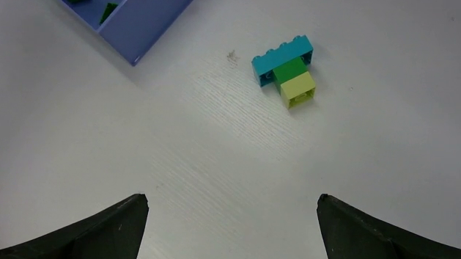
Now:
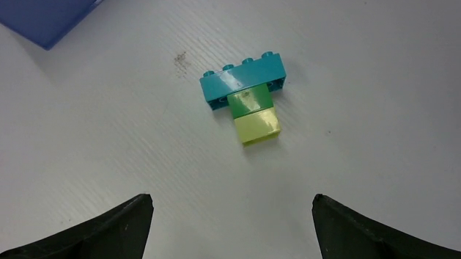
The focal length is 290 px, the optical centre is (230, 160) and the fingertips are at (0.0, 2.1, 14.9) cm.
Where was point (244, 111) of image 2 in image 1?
[287, 77]
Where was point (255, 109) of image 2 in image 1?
[294, 75]
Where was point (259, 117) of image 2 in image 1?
[298, 79]
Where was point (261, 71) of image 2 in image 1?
[294, 49]
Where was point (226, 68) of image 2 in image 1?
[268, 52]
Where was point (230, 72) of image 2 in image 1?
[272, 53]
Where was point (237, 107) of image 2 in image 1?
[281, 76]
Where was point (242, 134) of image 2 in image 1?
[288, 93]
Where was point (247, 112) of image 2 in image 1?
[289, 78]
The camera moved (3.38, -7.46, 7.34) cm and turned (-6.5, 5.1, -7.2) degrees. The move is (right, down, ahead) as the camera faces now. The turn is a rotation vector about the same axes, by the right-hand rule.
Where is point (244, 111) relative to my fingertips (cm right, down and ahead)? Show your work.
In image 1: (287, 77)
Lens distortion: small
Without the rotation = (287, 77) rotated by (6.5, -5.1, 7.2) degrees = (275, 48)
Shift in y = 48 − 111 = -63 px
Pixels from centre = 48 − 160 = -112 px
Depth = (focal length × move down − pixels from centre × move ahead) / shift = (290 × (-7.46) − (-112) × 7.34) / (-63) = (-2163.4 − (-822.08)) / (-63) = -1341.32 / (-63) = 21.3 cm
Right of the camera = (x − centre x) × depth / focal length = (244 − 230) × 21.3 / 290 = 1.0 cm
Down from the camera = (y − centre y) × depth / focal length = (111 − 160) × 21.3 / 290 = -3.6 cm
Offset = (right, down, depth) − fingertips = (1.0, -3.6, 21.3) − (0.0, 2.1, 14.9) = (1.0, -5.7, 6.4) cm
Is that point where the fingertips would close? no
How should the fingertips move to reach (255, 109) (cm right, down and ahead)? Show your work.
In image 1: (294, 75)
Lens distortion: small
Without the rotation = (294, 75) rotated by (6.5, -5.1, 7.2) degrees = (282, 47)
Shift in y = 47 − 109 = -62 px
Pixels from centre = 47 − 160 = -113 px
Depth = (focal length × move down − pixels from centre × move ahead) / shift = (290 × (-7.46) − (-113) × 7.34) / (-62) = (-2163.4 − (-829.42)) / (-62) = -1333.98 / (-62) = 21.5 cm
Right of the camera = (x − centre x) × depth / focal length = (255 − 230) × 21.5 / 290 = 1.9 cm
Down from the camera = (y − centre y) × depth / focal length = (109 − 160) × 21.5 / 290 = -3.8 cm
Offset = (right, down, depth) − fingertips = (1.9, -3.8, 21.5) − (0.0, 2.1, 14.9) = (1.9, -5.9, 6.6) cm
Is that point where the fingertips would close? no
